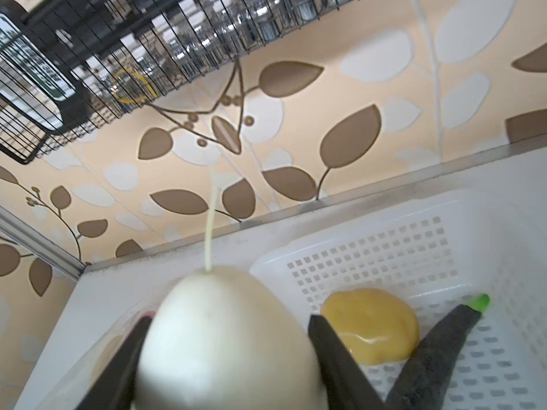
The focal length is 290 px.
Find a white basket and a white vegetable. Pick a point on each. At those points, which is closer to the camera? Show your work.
White basket: at (545, 374), depth ≈ 23.8 cm
White vegetable: at (228, 371), depth ≈ 6.8 cm
Compare the depths: 6.8 < 23.8
Closer: white vegetable
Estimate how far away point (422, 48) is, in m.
0.349
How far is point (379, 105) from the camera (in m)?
0.403
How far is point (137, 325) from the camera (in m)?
0.085
